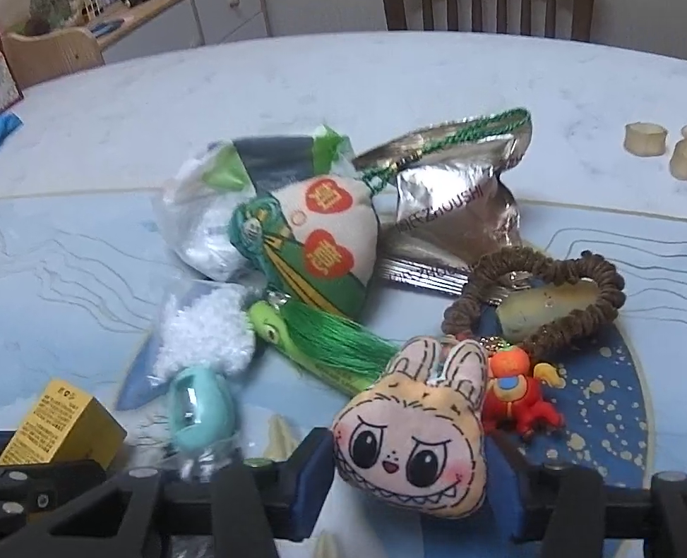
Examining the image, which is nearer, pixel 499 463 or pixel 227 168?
pixel 499 463

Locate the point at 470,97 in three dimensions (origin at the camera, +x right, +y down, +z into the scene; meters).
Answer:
(0.098, -0.147, 0.397)

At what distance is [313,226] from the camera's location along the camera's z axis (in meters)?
0.231

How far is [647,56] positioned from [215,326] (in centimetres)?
48.4

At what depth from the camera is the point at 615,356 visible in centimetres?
20.8

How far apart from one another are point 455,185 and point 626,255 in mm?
102

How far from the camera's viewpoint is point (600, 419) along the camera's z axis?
0.188 metres

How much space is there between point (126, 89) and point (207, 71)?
11.4cm

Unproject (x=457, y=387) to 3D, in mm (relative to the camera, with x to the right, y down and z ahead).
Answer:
(31, 30, 140)

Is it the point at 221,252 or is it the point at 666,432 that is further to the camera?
the point at 221,252

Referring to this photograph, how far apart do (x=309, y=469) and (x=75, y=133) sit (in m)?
0.534

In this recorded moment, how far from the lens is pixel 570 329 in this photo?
0.653 ft

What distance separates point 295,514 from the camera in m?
0.091

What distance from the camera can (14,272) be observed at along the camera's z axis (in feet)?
1.128

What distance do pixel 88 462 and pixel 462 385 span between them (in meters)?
0.143

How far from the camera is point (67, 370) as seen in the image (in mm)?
261

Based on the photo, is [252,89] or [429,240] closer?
[429,240]

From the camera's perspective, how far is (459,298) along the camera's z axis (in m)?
0.248

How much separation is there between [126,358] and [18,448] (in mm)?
90

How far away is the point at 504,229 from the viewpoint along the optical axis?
0.244m

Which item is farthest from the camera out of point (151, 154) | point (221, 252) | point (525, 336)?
point (151, 154)

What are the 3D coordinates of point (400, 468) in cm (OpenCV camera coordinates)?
(1.4, 4.8, 12.8)

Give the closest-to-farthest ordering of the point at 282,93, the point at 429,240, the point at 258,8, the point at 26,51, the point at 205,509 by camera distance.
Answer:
the point at 205,509 < the point at 429,240 < the point at 282,93 < the point at 26,51 < the point at 258,8
